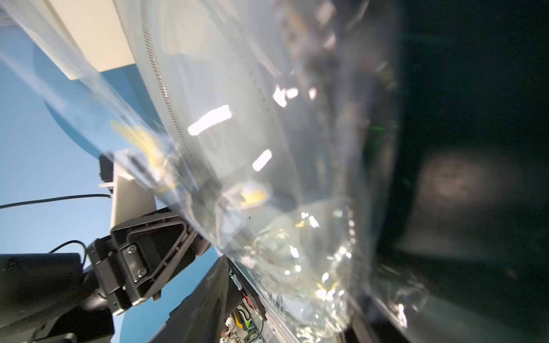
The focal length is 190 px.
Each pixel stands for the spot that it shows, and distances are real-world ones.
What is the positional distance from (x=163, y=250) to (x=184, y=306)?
0.474 ft

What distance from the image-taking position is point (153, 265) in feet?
0.593

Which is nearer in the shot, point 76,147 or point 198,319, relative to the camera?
point 198,319

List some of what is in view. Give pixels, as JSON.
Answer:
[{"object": "plastic wrap", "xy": [267, 148]}]

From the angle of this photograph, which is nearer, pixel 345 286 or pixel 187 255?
pixel 345 286

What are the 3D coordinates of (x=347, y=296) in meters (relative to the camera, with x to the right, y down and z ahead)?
(0.029, 0.048, 0.076)

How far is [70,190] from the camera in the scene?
0.562 m

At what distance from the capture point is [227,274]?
8.8cm

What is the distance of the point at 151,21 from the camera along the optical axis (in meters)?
0.106

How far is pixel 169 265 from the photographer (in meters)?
0.187

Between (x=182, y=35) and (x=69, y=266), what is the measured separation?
9.28 inches

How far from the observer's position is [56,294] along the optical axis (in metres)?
0.179

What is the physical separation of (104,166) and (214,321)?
0.677ft

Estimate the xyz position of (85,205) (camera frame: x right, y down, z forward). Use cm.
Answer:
(-56.6, 11.1, 57.7)

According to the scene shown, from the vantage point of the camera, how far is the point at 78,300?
193 millimetres

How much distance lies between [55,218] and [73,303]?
0.552 meters

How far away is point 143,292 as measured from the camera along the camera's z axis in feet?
0.569
